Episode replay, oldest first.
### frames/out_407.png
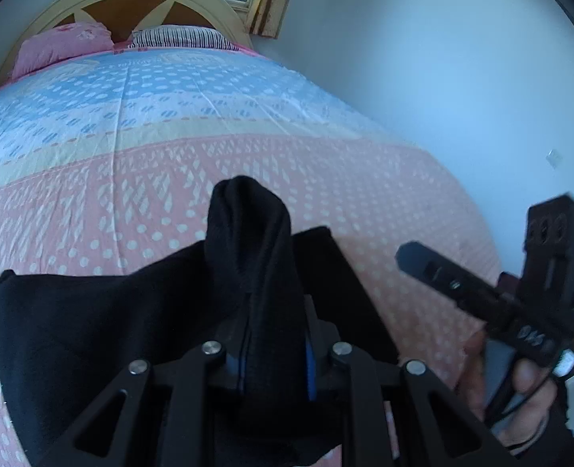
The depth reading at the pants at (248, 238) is 11.6 cm.
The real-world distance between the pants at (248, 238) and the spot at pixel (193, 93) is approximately 49.1 cm.
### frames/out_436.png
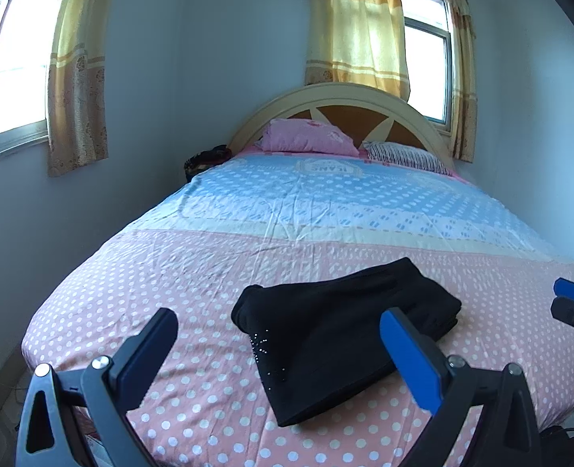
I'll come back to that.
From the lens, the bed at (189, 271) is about 37.2 cm away.
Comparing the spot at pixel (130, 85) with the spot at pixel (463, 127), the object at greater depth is the spot at pixel (463, 127).
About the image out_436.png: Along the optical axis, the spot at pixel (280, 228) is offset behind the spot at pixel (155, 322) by 44.7 cm.
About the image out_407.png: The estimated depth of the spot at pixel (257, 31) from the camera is 133.2 cm.
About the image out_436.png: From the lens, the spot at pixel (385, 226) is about 55.9 cm away.
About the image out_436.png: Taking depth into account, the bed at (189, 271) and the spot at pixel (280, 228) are 22.6 cm apart.
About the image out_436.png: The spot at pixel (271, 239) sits 48.8 cm from the camera.
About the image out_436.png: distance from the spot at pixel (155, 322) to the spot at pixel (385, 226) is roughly 55.9 cm
